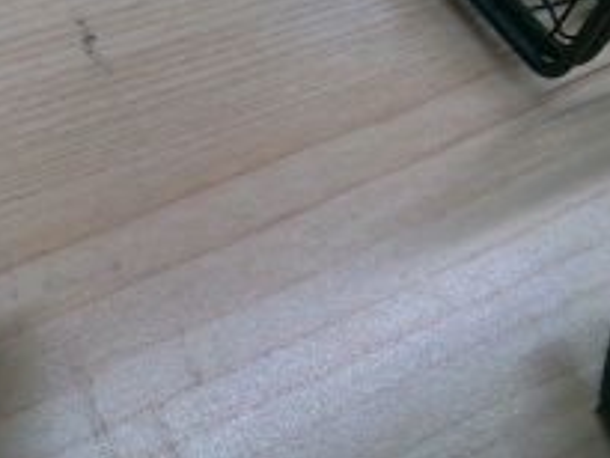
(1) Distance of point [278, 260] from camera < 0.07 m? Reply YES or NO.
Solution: NO.
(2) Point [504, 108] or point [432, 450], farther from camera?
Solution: point [504, 108]
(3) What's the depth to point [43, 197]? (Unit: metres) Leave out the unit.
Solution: 0.107
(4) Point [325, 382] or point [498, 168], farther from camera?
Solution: point [498, 168]
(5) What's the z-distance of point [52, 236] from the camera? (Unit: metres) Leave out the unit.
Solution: 0.104
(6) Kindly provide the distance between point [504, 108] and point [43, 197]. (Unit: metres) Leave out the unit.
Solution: 0.086
